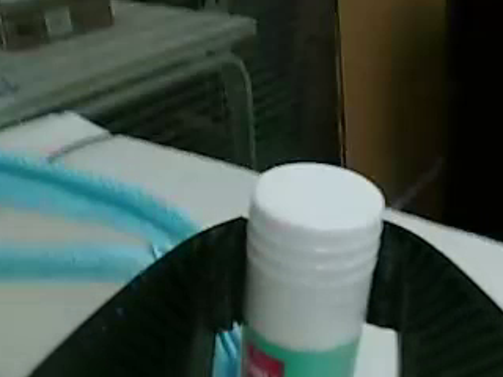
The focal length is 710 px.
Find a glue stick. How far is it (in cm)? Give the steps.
Position in the image: (313, 230)
Edge pixels: (244, 332), (357, 346)
Apparent span = √((357 − 244)² + (346 − 332)²) = 114 px
Physical span ≈ 2.1 cm
Depth = focal length × physical span ÷ apparent span = 710 × 2.1 ÷ 114 = 13.1 cm
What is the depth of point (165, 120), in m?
1.023
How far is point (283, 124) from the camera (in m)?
1.254
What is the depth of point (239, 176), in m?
0.652
